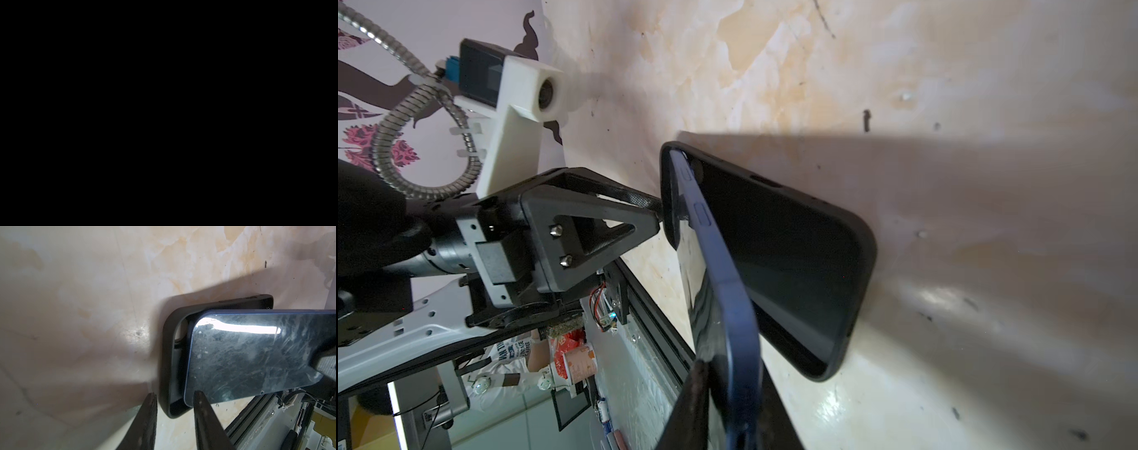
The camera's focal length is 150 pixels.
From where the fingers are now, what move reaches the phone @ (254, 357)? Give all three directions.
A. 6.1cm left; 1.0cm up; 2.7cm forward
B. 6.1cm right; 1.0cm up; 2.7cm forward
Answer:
B
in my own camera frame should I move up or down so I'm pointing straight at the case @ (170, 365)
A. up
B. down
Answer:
A
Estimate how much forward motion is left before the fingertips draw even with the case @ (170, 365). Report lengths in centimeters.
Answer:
0.9cm.
